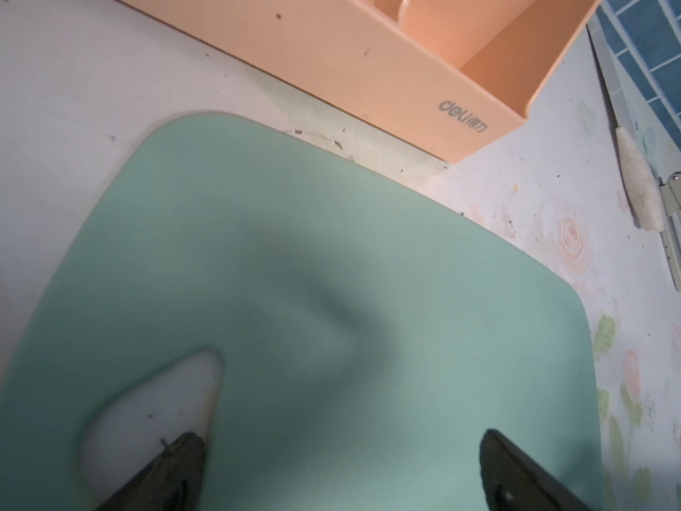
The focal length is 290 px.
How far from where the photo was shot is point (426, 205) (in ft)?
0.540

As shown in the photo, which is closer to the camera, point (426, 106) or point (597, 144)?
point (426, 106)

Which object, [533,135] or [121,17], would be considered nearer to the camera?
[121,17]

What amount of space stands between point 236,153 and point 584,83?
16.33 inches

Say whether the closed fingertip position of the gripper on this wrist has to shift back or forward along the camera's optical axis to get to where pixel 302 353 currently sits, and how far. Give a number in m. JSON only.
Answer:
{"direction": "forward", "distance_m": 0.020}

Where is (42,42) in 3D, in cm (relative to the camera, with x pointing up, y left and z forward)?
(6.1, 9.2, 9.1)

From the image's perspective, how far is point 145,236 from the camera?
9.6 centimetres

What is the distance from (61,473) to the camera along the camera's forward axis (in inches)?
2.98

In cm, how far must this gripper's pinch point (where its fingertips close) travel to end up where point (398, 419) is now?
5.0

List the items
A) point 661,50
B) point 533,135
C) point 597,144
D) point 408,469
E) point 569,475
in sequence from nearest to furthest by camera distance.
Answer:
point 408,469 < point 569,475 < point 533,135 < point 597,144 < point 661,50

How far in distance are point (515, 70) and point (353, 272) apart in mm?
132

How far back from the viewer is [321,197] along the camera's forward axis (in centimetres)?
13.1

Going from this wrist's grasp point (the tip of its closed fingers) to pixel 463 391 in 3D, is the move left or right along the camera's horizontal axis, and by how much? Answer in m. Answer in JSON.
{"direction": "right", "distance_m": 0.067}

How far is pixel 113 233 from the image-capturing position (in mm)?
92

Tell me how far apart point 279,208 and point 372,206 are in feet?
0.159

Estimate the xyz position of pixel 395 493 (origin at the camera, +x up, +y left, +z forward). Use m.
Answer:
(-0.099, -0.024, 0.124)

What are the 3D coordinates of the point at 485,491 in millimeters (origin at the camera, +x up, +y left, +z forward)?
(-68, -45, 86)

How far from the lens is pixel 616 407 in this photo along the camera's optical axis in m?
0.253

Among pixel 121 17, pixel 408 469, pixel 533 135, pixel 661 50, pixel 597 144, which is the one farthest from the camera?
pixel 661 50

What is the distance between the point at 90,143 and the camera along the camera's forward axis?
0.305ft

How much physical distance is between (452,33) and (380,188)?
9.7cm

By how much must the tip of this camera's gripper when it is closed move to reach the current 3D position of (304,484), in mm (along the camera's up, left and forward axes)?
(-27, 15, 11)

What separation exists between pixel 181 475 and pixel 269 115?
0.123m

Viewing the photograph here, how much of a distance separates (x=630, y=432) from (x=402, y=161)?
1.074ft

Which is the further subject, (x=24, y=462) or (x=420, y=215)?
(x=420, y=215)

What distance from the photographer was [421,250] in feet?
0.517

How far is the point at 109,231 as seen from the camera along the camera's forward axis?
9.2 centimetres
